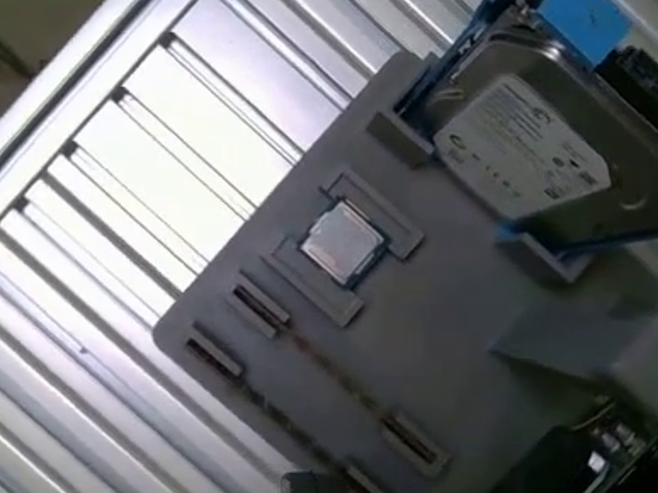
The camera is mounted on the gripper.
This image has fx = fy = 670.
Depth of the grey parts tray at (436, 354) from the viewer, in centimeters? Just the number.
36
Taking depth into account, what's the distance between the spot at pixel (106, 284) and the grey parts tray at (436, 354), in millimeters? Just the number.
181
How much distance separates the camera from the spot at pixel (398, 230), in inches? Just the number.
14
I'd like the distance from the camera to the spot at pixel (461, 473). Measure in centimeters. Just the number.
36
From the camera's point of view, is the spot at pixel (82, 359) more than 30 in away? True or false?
False.
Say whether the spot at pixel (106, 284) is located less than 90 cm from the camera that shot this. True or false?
True.
